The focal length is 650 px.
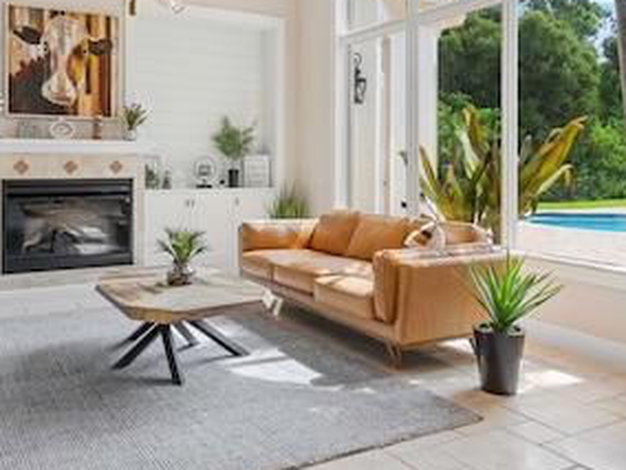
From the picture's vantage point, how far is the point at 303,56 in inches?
282

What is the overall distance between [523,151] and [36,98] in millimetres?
4258

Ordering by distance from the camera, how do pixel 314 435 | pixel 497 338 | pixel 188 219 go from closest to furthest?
1. pixel 314 435
2. pixel 497 338
3. pixel 188 219

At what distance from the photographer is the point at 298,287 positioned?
4.92 meters

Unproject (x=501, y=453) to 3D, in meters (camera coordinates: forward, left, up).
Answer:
(2.92, -0.80, -0.92)

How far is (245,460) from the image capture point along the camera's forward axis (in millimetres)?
2780

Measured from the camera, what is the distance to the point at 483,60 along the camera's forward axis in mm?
5050

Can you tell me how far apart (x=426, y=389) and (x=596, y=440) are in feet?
2.91

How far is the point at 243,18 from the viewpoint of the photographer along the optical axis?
22.4 feet

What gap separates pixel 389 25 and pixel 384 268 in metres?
2.97

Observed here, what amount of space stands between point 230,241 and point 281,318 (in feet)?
6.56

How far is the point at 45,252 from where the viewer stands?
19.0 ft

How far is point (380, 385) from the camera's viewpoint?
3727 mm

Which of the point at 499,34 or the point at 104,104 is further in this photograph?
the point at 104,104

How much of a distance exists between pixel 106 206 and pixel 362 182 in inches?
101

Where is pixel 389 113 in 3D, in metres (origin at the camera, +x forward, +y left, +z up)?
(6.30, -0.73, 1.21)

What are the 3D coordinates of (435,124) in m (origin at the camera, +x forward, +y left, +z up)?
(5.70, -1.07, 0.99)

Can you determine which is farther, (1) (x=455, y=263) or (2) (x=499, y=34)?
(2) (x=499, y=34)

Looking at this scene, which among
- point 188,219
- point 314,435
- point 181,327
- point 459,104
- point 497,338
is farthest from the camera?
point 188,219

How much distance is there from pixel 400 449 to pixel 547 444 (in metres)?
0.66

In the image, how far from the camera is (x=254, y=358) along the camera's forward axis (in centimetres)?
415

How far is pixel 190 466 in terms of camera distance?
271 cm

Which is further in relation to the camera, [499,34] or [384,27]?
[384,27]
